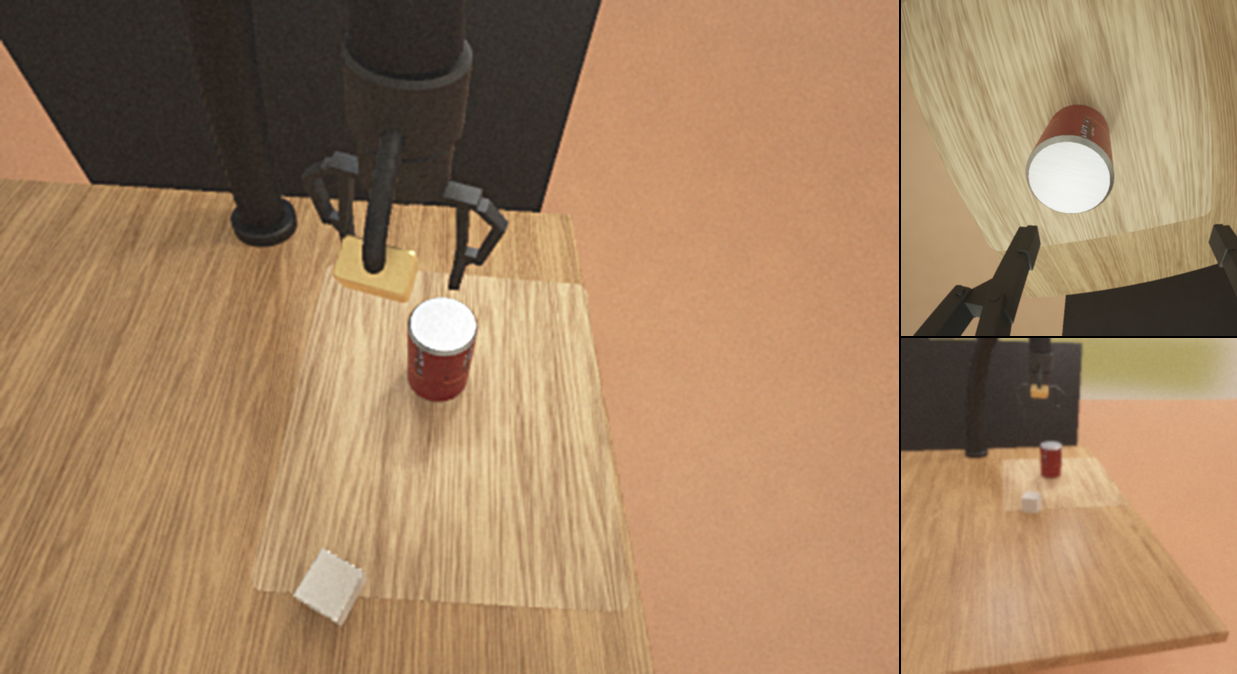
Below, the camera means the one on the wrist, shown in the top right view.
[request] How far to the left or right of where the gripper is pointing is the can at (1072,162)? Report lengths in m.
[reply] 0.04 m left.
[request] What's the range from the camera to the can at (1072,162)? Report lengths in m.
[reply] 0.19 m.
